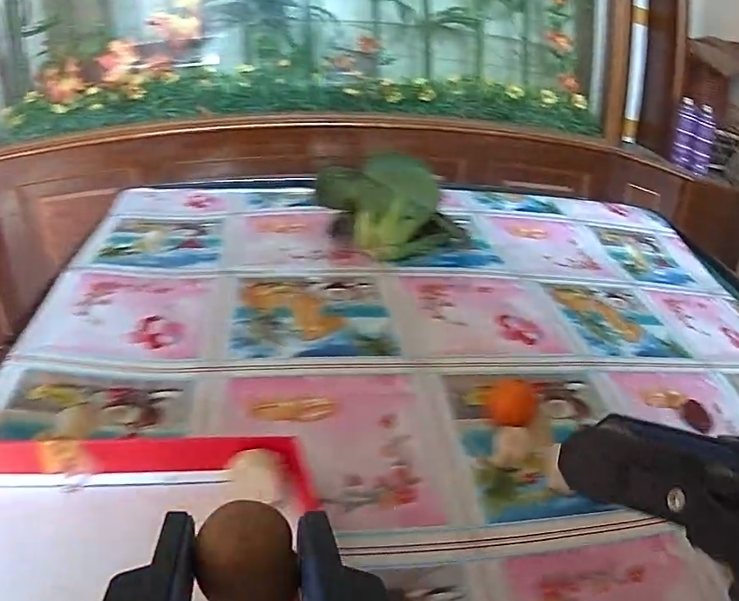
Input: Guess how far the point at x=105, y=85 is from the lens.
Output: The distance from the camera to the point at x=105, y=85 is 1167mm.
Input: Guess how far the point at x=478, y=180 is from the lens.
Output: The distance from the camera to the point at x=478, y=180 is 1443mm.
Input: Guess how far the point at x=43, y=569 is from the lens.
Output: The distance from the camera to the point at x=43, y=569 is 187mm.
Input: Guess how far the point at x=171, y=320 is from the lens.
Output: The distance from the camera to the point at x=171, y=320 is 400mm.
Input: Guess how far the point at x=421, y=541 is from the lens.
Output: The distance from the camera to the point at x=421, y=541 is 247mm.
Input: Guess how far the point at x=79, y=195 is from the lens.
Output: The distance from the camera to the point at x=79, y=195 is 1230mm.
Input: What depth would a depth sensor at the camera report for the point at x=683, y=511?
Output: The estimated depth of the point at x=683, y=511 from the camera is 105mm.
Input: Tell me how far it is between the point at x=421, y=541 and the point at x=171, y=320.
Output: The point at x=421, y=541 and the point at x=171, y=320 sit about 261mm from each other.
